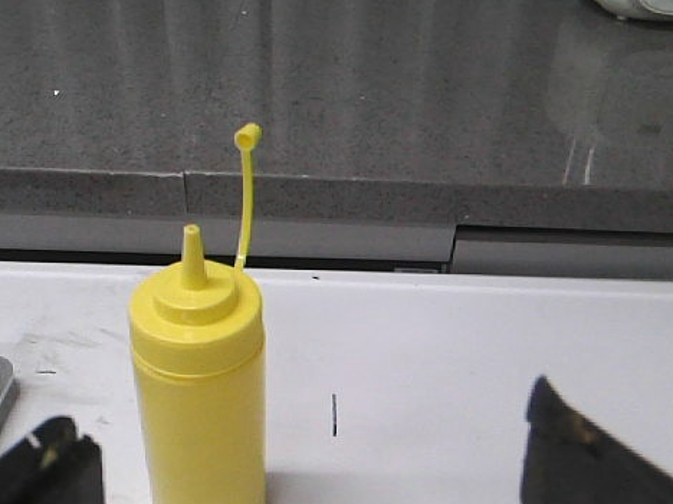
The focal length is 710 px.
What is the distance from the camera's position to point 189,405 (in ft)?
1.012

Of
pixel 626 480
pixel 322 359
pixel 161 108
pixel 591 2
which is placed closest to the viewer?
pixel 626 480

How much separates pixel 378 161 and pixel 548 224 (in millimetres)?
144

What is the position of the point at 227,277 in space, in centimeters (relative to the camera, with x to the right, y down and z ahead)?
(-4.9, 1.2, 31.4)

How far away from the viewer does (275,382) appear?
499 millimetres

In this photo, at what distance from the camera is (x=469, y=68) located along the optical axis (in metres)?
0.764

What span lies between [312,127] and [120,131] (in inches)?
6.55

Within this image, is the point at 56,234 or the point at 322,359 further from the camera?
the point at 56,234

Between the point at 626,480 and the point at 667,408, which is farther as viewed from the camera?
the point at 667,408

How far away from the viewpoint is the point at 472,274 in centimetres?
62.5

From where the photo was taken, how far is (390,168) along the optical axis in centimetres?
57.2

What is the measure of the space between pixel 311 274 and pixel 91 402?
0.702 ft

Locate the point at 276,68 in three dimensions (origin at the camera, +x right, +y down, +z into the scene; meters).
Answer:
(-0.062, -0.191, 0.739)

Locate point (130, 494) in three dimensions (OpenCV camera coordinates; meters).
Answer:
(-0.123, 0.145, 0.414)

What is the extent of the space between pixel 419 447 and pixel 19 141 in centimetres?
40.0

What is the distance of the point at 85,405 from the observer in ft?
1.538

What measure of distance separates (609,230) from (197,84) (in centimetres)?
39.8

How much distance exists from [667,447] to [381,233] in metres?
0.258

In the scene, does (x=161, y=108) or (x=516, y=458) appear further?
(x=161, y=108)

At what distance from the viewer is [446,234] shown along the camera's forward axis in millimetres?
601

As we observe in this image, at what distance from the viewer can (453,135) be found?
62.7 cm

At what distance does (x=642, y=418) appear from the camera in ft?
1.625

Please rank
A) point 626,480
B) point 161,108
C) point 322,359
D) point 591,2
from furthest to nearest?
point 591,2 > point 161,108 > point 322,359 > point 626,480
